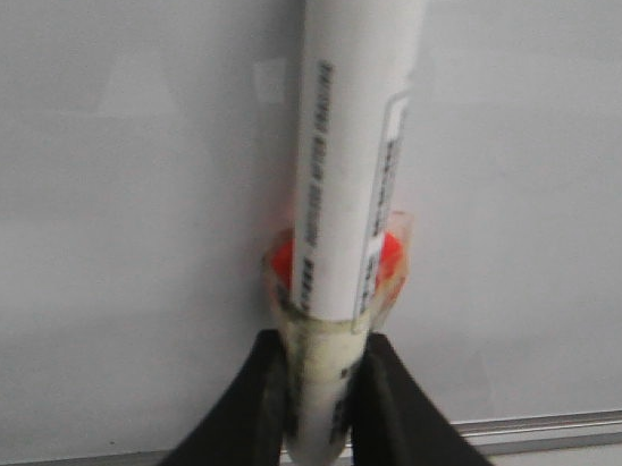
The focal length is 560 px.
Query: Of the point at 16,58 and the point at 517,433, which sits deeper in the scene?
Result: The point at 517,433 sits farther back.
Query: Find out if the point at 389,286 is farther than 25cm from the camera
Result: no
Query: the point at 52,89 further from lens than the point at 187,311
Result: no
Query: How far from the camera would you say the point at 184,386 is, in cm? Roughly is fine.
Result: Around 16cm.
Query: What's the distance to the point at 336,339 from the camera position, in cm? Roughly is fine.
Result: Depth: 10cm.
